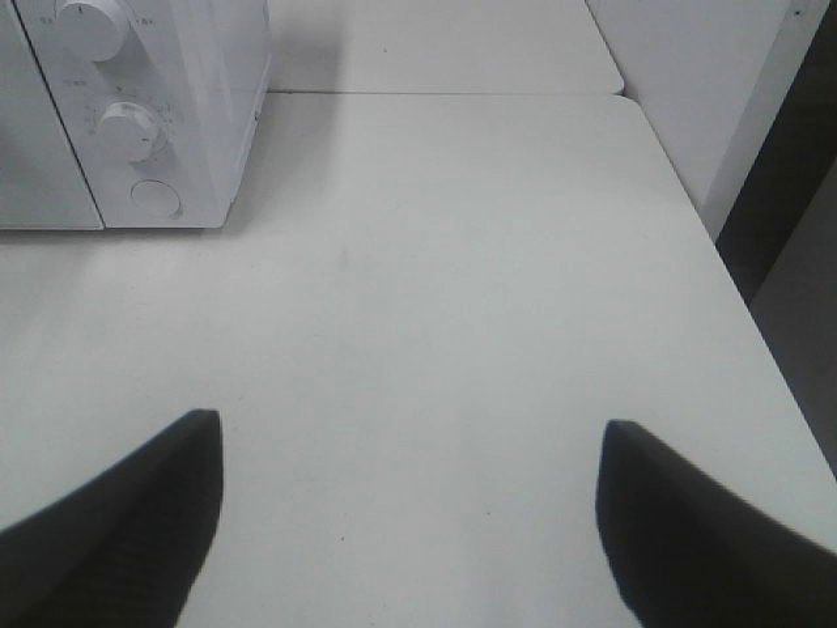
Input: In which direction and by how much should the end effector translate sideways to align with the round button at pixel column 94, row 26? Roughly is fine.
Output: left 186 mm
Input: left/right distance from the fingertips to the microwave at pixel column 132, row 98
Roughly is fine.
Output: left 185 mm
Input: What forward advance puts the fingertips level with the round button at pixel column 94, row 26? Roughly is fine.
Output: 322 mm
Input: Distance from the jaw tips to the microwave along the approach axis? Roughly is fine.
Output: 357 mm
